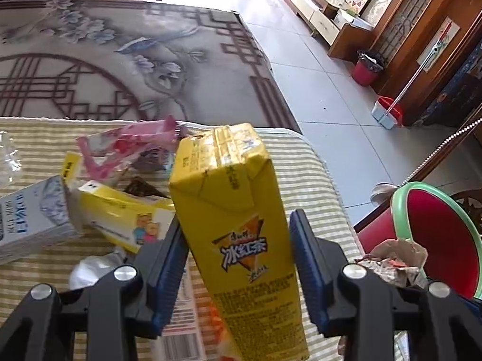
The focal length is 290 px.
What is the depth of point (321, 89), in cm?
208.7
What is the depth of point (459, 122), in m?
2.60
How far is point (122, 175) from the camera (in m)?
0.30
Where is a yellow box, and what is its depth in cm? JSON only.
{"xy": [223, 183], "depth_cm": 9.4}
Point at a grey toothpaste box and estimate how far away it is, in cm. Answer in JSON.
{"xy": [14, 226], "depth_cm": 18.5}
